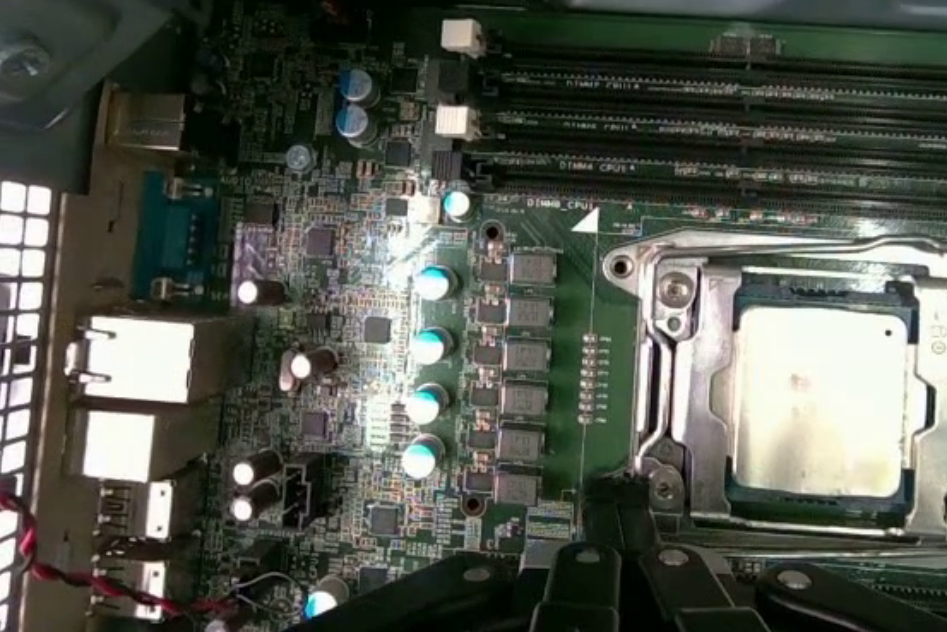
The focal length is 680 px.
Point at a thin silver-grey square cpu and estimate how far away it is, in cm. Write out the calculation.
Position in the image: (817, 398)
Opposite edges: (822, 309), (822, 495)
Apparent span = 495 - 309 = 186 px
Real span: about 4.2 cm
Depth = focal length * real span / apparent span = 680 * 4.2 / 186 = 15.4 cm
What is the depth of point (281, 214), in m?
0.170
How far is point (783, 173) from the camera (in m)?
0.163
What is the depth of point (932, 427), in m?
0.153
